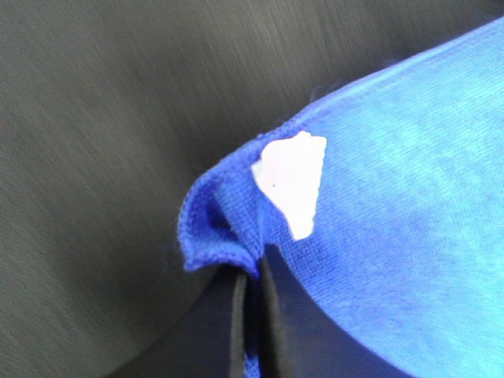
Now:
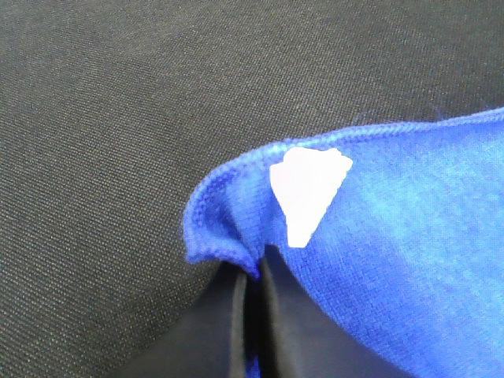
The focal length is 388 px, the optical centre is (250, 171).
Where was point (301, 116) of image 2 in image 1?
out of view
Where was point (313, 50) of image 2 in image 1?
out of view
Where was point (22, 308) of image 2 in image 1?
out of view
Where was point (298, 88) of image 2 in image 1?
out of view
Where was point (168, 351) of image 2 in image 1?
on the gripper
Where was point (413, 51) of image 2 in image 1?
out of view
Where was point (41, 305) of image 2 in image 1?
out of view
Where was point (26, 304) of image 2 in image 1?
out of view
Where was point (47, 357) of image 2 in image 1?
out of view
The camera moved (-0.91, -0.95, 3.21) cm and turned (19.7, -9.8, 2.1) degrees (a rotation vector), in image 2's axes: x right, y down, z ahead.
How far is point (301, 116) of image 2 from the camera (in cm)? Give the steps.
In image 1: out of view, so can't triangulate
Depth by eye ~ 23.2 cm
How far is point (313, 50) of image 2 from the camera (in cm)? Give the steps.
In image 1: out of view, so can't triangulate
Depth by eye ~ 26.1 cm
